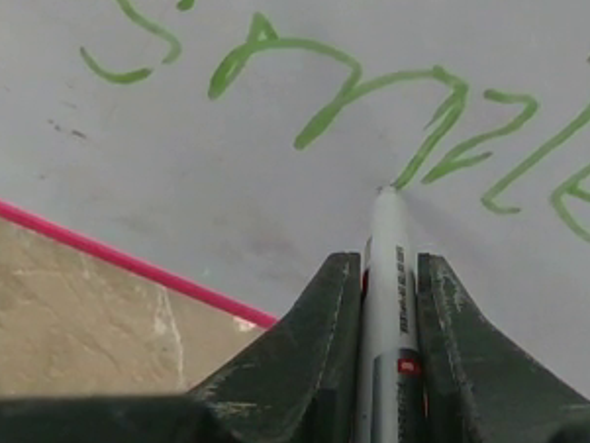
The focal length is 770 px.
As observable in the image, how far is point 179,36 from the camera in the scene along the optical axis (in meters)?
0.18

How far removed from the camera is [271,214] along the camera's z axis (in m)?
0.21

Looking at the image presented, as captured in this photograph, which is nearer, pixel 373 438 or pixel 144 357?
pixel 373 438

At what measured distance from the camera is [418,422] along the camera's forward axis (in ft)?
0.33

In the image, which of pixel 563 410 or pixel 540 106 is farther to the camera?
pixel 540 106

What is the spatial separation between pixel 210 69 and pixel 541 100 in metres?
0.08

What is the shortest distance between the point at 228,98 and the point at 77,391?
13.9 cm

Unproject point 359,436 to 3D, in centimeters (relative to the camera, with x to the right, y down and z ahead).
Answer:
(0.9, 2.8, 10.2)

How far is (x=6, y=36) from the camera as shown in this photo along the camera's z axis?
193mm

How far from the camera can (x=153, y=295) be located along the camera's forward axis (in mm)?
272

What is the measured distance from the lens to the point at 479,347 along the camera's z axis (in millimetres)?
96

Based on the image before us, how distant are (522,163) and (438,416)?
0.11m

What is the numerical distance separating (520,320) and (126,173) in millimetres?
119

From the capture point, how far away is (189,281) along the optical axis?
9.60 inches

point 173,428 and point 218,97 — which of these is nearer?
point 173,428

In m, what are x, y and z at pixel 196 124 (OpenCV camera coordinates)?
(-0.024, -0.025, 0.199)

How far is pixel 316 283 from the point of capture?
0.416 feet
